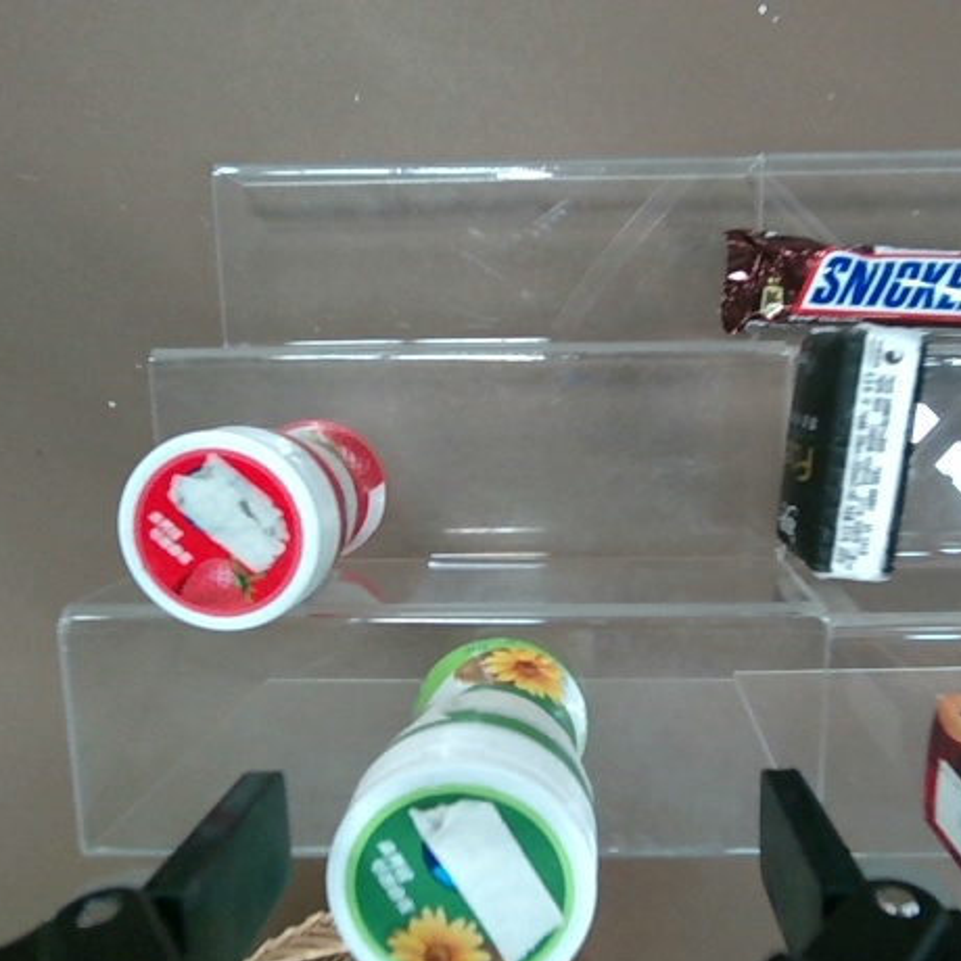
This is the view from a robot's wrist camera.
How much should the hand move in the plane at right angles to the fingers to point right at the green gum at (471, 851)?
Left: 1.1 centimeters, down: 1.5 centimeters
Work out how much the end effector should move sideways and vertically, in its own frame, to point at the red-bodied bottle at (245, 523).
Left: 7.8 centimeters, up: 4.0 centimeters
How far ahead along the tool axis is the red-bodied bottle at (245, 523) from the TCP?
About 6.2 centimeters
